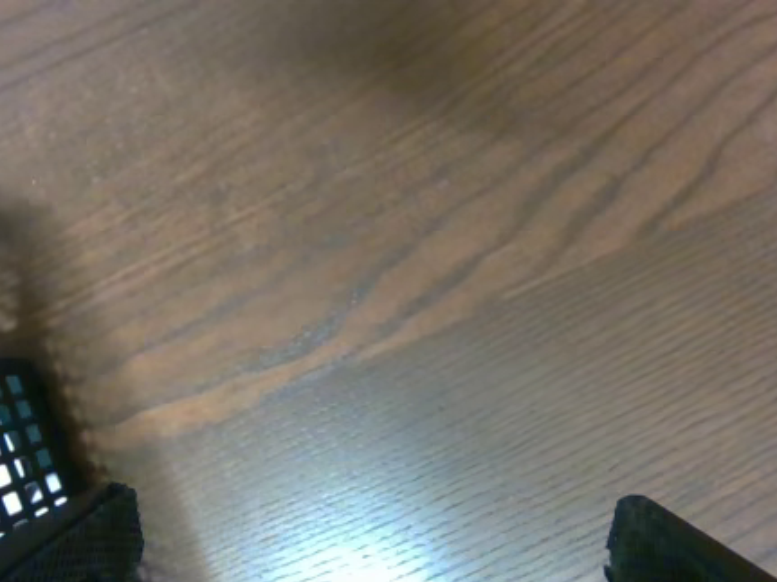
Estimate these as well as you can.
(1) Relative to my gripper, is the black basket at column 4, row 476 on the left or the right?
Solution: left
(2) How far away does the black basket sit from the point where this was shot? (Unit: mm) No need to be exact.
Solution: 241 millimeters
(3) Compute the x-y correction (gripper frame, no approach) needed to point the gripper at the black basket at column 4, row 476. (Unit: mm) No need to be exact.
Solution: left: 152 millimeters, then down: 87 millimeters
